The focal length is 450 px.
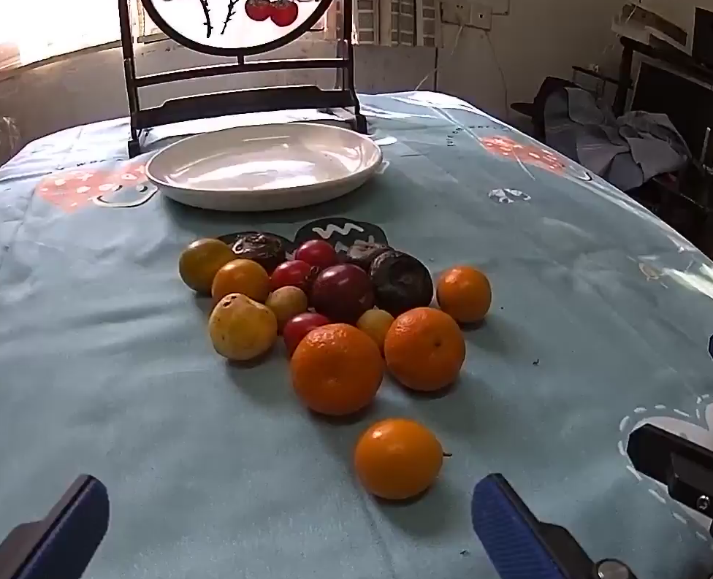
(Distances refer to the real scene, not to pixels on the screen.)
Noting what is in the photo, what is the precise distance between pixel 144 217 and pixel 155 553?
0.33m

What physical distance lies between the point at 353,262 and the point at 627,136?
1267mm

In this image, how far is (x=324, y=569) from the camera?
150 mm

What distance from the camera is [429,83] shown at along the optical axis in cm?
133.9

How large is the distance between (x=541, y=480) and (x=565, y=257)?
23.9 cm

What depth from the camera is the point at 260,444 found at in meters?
0.21

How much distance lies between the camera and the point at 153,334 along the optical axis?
264mm

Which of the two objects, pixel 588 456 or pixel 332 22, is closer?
pixel 588 456

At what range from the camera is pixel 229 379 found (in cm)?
24.0

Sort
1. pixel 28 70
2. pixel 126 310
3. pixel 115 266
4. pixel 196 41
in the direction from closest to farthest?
pixel 126 310
pixel 115 266
pixel 196 41
pixel 28 70

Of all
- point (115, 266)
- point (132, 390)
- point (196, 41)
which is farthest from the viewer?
point (196, 41)

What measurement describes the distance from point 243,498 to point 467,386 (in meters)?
0.14

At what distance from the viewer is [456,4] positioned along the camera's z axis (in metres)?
1.24

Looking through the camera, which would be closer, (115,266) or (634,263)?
(115,266)

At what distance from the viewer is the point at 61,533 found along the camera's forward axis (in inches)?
2.67

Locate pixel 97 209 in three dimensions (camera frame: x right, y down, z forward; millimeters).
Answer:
(-262, -90, 404)

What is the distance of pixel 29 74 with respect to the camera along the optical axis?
0.92 metres

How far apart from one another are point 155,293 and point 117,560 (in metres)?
0.20

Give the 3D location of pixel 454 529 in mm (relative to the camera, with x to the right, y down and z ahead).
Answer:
(45, 100, 169)

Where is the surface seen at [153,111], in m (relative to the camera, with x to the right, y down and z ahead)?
(-0.298, -0.285, 0.604)

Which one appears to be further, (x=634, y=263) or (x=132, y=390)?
(x=634, y=263)

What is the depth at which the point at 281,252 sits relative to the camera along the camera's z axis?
0.33 meters

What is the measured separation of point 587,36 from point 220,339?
1.79 meters
